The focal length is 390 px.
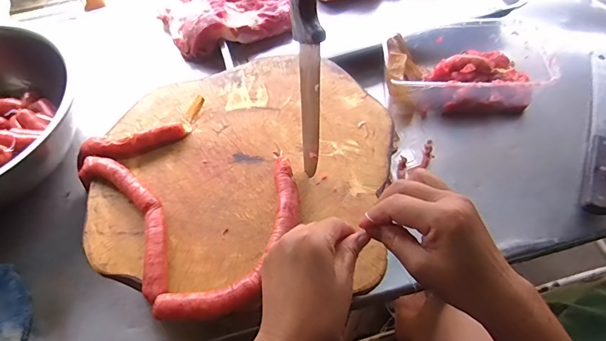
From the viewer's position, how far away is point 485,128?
0.673m

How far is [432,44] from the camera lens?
72.2 cm

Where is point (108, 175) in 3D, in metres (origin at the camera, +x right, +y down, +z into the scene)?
(-0.248, 0.006, 0.475)

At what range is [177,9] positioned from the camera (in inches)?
30.14

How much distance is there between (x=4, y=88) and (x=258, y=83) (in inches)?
18.76

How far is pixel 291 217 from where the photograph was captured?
44.6cm

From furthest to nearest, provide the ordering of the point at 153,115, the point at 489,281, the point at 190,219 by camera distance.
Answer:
the point at 153,115, the point at 190,219, the point at 489,281

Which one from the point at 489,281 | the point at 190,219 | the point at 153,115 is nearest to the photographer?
the point at 489,281

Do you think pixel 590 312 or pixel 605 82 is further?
pixel 605 82

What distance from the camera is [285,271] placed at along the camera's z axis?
304 mm

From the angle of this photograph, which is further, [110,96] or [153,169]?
[110,96]

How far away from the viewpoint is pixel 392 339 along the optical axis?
0.965 meters

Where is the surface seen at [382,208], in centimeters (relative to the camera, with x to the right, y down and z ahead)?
(6.5, 3.1, 32.5)

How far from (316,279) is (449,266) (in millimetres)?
100

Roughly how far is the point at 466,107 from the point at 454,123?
3.2cm

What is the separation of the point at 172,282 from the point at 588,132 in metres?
0.662

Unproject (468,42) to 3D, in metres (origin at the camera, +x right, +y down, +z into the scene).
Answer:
(0.288, -0.224, 0.709)

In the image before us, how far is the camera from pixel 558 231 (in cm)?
56.3

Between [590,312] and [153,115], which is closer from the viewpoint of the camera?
[153,115]

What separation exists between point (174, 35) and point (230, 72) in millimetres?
216

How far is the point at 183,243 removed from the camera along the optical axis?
44.8cm

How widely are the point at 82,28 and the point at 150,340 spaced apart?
714 millimetres

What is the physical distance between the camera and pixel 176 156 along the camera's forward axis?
0.521 m
